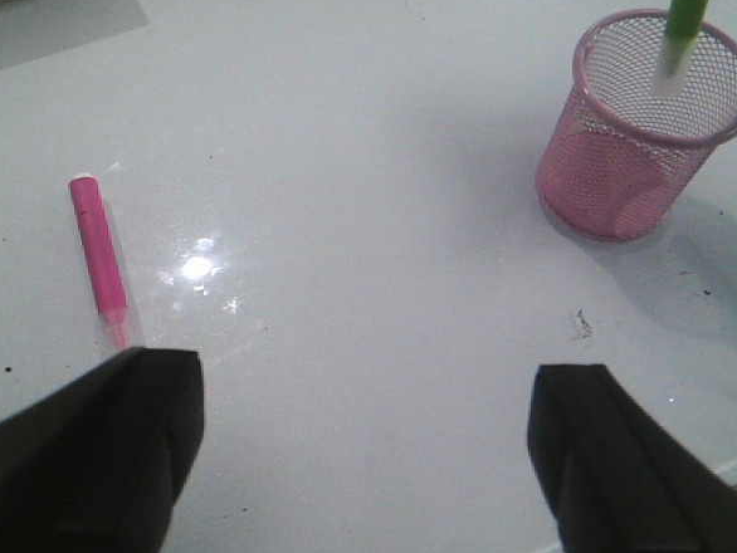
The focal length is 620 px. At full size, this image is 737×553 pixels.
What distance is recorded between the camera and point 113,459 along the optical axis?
8.3 cm

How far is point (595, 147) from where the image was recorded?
1.019 ft

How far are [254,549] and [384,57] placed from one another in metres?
0.325

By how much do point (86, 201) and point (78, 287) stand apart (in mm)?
51

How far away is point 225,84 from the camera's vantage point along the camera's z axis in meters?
0.427

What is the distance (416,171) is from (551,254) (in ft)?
0.324

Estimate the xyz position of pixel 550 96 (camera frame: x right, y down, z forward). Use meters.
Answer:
(0.125, -0.124, 0.420)

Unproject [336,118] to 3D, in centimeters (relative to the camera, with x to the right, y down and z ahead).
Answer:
(-2.2, -10.6, 41.3)

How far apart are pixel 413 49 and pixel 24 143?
27.0 centimetres

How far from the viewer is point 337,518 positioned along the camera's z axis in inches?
11.92

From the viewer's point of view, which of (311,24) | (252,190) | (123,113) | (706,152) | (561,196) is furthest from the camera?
(311,24)

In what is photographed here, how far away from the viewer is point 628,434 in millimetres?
89

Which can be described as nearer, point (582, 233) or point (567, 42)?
point (582, 233)

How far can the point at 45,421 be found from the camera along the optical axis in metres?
0.083

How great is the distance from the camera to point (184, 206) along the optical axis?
38.3cm

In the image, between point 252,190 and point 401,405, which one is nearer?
point 401,405

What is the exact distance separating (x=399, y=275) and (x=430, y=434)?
0.092 metres

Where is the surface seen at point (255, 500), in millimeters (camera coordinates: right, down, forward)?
(-55, 109, 307)

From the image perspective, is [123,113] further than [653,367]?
Yes

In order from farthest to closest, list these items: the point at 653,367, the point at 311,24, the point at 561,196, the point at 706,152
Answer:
the point at 311,24
the point at 561,196
the point at 653,367
the point at 706,152

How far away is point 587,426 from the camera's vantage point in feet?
0.298

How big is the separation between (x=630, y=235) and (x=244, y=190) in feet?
0.774

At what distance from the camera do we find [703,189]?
1.261ft
